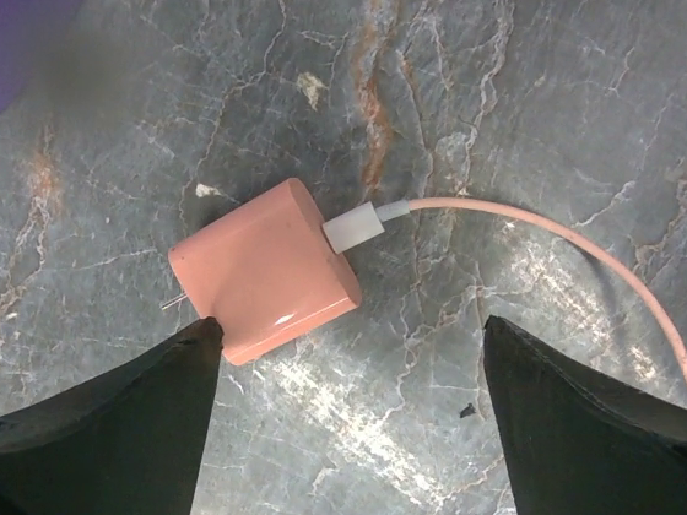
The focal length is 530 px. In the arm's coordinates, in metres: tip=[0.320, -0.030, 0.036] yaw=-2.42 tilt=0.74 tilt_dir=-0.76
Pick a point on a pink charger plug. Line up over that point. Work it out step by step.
Pink charger plug: pixel (261, 271)
Spot straight below the gripper: (361, 307)
Offset right in the picture ≈ -0.026 m
Offset up in the picture ≈ 0.015 m
Picture right, in the arm's axes = (cos(yaw), sin(yaw)) = (cos(-2.42), sin(-2.42)) = (-0.751, -0.661)
Picture up, in the arm's axes = (-sin(yaw), cos(yaw)) = (0.661, -0.751)
Move = offset right × picture right + offset up × picture up = -0.026 × (-0.751, -0.661) + 0.015 × (0.661, -0.751) = (0.029, 0.006) m
Goal = tip + move = (0.320, -0.030) + (0.029, 0.006) = (0.349, -0.024) m
Length of the move = √(0.029² + 0.006²) = 0.030 m
Lined up before moving (within 0.02 m)? 0.030 ≥ 0.02, so no
